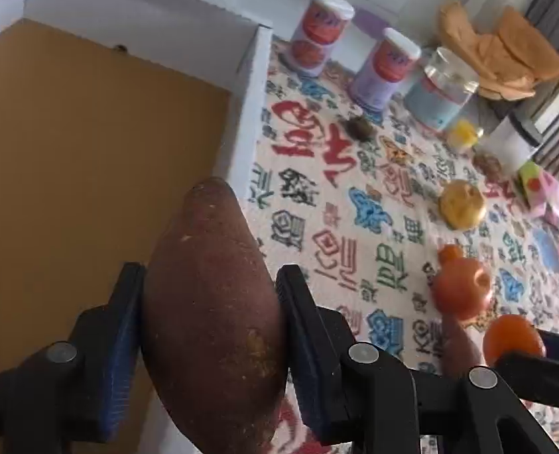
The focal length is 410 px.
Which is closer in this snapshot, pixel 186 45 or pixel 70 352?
pixel 70 352

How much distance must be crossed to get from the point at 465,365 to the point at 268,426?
1.076 ft

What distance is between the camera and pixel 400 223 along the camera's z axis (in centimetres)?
47.8

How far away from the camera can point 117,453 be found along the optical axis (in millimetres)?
216

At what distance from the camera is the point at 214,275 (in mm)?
103

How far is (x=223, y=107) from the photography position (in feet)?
1.468

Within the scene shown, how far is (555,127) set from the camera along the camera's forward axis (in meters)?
2.091

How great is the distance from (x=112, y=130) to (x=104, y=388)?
332mm

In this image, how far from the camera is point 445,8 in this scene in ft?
6.328

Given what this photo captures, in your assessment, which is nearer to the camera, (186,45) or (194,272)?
(194,272)

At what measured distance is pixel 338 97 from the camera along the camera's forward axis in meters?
0.584

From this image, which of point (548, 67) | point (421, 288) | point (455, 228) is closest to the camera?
point (421, 288)

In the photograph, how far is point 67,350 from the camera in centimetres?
7.8

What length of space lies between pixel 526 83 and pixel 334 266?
2.031 m

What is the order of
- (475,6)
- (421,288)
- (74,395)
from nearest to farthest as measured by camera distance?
1. (74,395)
2. (421,288)
3. (475,6)

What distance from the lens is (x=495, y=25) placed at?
2.186 meters

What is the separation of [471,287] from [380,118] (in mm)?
315

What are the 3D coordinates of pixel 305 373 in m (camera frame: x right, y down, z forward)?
(0.007, 0.034, 0.090)

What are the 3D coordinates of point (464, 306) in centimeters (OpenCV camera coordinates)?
(19.6, 8.7, 39.6)

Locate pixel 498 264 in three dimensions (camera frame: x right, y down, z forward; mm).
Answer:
(319, 63, 532)

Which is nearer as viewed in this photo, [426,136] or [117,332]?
[117,332]

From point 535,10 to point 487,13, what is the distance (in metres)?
0.383

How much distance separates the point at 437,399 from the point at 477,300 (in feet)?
1.177
